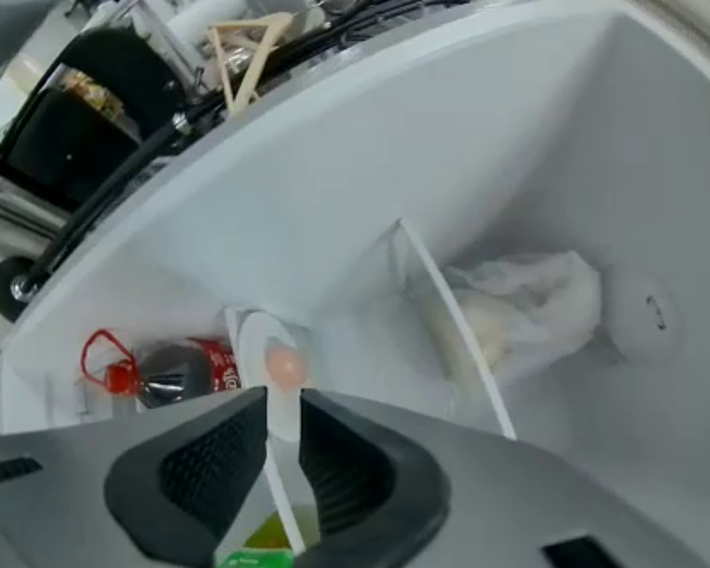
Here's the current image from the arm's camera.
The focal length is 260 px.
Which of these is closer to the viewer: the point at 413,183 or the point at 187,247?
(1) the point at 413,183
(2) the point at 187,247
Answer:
(2) the point at 187,247
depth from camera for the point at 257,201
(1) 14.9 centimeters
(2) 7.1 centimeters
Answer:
(1) 14.9 centimeters
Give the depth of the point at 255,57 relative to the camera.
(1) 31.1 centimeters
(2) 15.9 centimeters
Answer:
(1) 31.1 centimeters
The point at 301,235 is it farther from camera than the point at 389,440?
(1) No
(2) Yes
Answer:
(2) Yes
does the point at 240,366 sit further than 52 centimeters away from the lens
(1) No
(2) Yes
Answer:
(1) No
